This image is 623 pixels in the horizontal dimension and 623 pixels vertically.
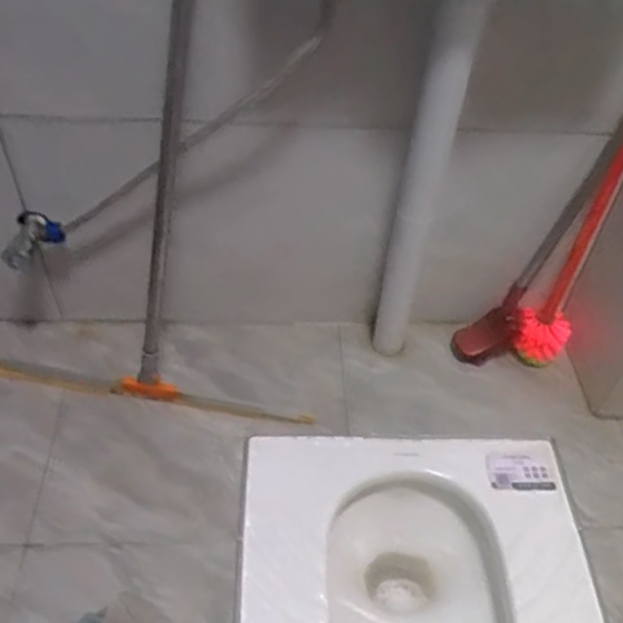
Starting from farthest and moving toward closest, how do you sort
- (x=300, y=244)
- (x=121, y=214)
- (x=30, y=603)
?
1. (x=300, y=244)
2. (x=121, y=214)
3. (x=30, y=603)

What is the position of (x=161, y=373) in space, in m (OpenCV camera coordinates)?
(-0.208, 0.086, 0.925)

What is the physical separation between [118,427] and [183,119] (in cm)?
41.5

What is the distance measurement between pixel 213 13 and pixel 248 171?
9.23 inches

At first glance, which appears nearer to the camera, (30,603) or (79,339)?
(30,603)

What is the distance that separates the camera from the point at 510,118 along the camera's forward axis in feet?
2.470

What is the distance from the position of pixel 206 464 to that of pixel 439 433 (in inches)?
12.70

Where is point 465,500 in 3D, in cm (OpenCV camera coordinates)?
(20.4, 25.0, 85.9)

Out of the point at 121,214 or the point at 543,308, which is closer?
the point at 121,214

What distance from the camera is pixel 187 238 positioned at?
90.8cm

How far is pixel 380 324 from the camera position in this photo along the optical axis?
101.0 centimetres

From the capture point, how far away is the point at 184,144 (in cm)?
76.6

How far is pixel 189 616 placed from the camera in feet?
2.466

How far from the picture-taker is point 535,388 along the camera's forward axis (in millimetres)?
971

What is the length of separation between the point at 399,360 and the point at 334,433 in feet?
0.544

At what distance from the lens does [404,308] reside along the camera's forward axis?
97.7cm

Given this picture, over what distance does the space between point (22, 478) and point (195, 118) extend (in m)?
0.500

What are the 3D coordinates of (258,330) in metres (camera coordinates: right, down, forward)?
(-0.082, 0.030, 1.036)

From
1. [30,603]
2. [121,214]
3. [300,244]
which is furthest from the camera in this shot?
[300,244]

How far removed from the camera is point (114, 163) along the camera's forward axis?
2.702 feet

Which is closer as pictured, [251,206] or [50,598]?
[50,598]

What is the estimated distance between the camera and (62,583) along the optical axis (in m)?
0.762

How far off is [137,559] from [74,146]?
499 millimetres
